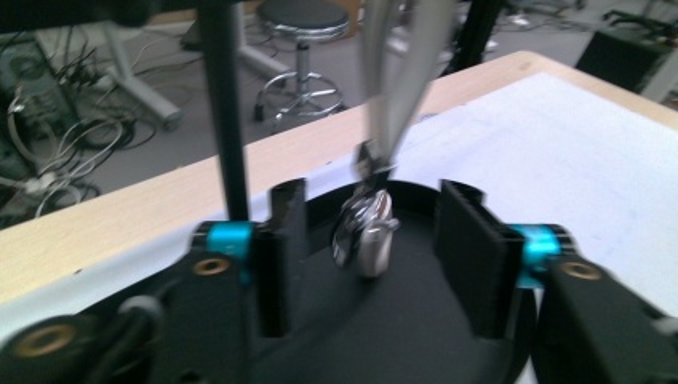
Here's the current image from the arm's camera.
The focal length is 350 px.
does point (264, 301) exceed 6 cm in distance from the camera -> Yes
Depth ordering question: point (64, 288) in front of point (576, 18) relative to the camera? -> Yes
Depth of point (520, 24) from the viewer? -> Roughly 272.7 cm
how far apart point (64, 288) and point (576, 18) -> Roughly 389.0 cm
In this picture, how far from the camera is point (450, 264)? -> Roughly 10.2 cm
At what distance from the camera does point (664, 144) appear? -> Roughly 39.4 cm
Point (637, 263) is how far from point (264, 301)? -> Roughly 31.0 cm
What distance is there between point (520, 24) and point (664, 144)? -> Roughly 286.1 cm
